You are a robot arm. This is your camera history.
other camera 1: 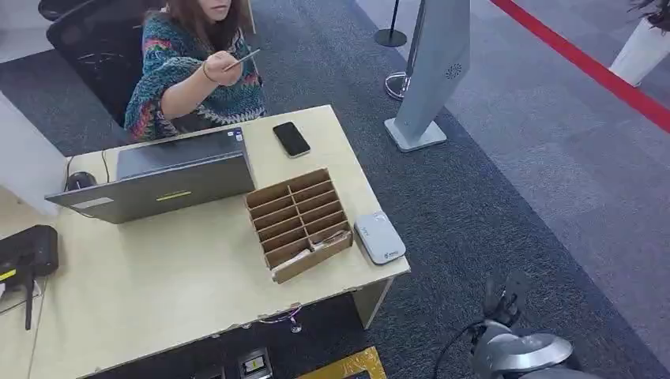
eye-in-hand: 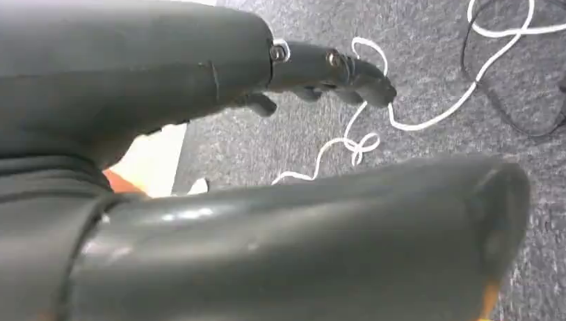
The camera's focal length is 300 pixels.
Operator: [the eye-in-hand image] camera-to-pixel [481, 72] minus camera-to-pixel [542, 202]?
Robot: 8.2 centimetres
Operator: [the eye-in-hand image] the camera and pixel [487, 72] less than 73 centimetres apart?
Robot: yes
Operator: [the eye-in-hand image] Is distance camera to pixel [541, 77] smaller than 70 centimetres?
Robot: yes
